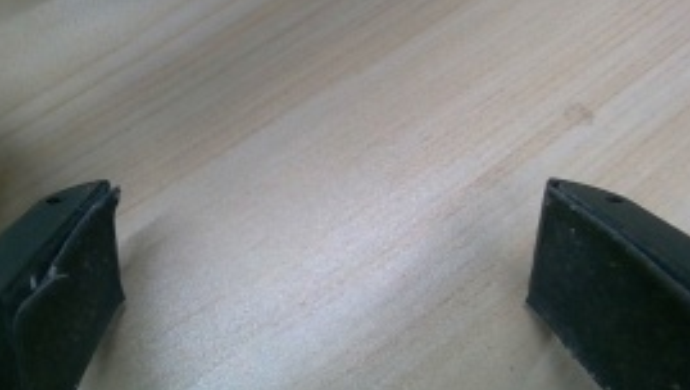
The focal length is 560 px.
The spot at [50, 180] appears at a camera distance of 11 cm.
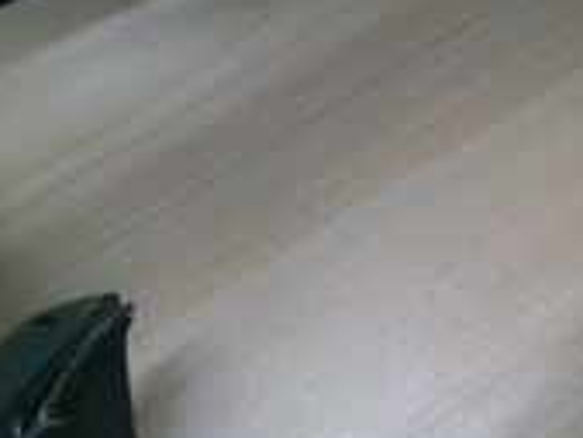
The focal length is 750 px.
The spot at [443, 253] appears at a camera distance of 12 cm.
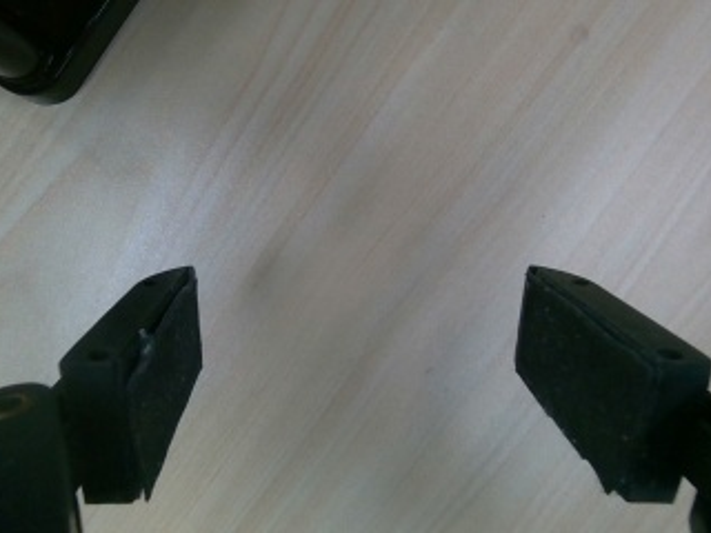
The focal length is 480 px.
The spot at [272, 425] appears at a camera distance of 17 cm.
